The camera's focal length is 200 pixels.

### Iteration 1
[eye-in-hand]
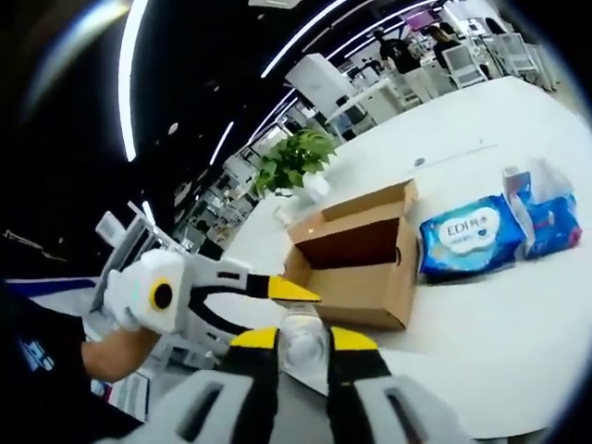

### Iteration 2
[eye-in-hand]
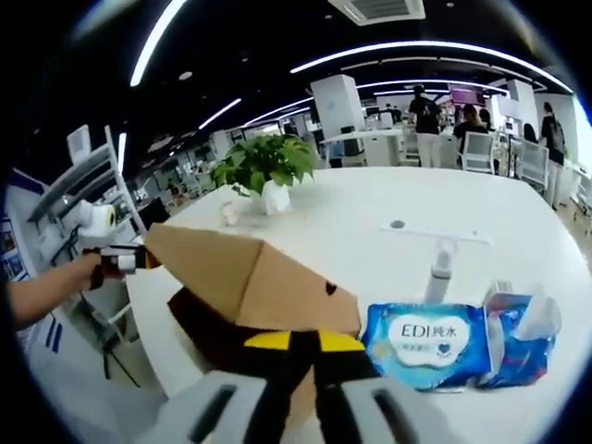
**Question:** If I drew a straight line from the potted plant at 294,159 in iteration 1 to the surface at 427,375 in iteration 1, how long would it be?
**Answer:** 744 millimeters

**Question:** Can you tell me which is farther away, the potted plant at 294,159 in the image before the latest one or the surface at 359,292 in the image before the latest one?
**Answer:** The potted plant at 294,159 in the image before the latest one

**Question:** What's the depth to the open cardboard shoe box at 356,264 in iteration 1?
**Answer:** 421 millimeters

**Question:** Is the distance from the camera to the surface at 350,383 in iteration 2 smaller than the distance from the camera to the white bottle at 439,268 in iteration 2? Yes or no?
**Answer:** Yes

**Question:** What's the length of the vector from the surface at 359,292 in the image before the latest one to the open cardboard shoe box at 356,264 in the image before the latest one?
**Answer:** 78 millimeters

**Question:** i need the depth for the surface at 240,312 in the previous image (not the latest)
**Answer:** 695 millimeters

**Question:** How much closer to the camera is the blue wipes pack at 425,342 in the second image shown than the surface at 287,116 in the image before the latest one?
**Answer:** 5211 millimeters

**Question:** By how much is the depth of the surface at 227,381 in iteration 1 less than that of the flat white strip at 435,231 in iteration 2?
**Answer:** 346 millimeters

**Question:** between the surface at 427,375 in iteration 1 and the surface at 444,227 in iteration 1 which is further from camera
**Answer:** The surface at 444,227 in iteration 1

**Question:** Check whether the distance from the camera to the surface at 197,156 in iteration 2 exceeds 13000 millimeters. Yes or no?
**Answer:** No

